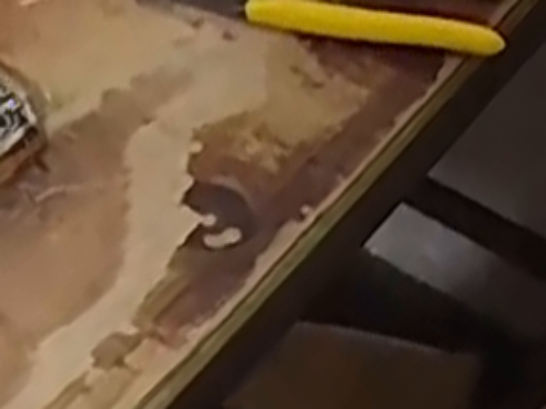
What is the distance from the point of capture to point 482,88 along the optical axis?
96.7 centimetres

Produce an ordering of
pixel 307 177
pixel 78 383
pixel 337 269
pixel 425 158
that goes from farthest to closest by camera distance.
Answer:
pixel 337 269 > pixel 425 158 > pixel 307 177 > pixel 78 383

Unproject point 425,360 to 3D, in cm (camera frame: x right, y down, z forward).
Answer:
(14.3, 14.6, 114.2)

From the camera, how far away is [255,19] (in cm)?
51.3

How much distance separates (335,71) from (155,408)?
0.525ft

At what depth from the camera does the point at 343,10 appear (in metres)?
0.50

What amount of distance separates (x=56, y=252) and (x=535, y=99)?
581mm

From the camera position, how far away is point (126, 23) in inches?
20.52

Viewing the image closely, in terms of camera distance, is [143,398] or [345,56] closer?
[143,398]

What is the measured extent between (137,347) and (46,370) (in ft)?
0.11

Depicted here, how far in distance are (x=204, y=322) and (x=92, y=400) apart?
47 mm

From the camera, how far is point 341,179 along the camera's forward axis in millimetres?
461

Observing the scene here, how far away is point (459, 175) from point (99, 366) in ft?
2.22

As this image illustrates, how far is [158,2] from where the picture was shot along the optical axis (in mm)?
525

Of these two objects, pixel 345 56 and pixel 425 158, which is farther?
pixel 425 158

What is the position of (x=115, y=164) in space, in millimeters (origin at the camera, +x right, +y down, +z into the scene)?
(-62, -16, 481)

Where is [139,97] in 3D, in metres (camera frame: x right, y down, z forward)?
(-0.054, -0.043, 0.497)

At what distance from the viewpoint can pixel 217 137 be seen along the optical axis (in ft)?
1.59

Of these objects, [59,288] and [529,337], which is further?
[529,337]

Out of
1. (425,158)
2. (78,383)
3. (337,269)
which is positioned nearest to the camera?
(78,383)

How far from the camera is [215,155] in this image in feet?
1.57

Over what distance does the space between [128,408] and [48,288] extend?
6.1 centimetres

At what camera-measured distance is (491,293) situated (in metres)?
1.11
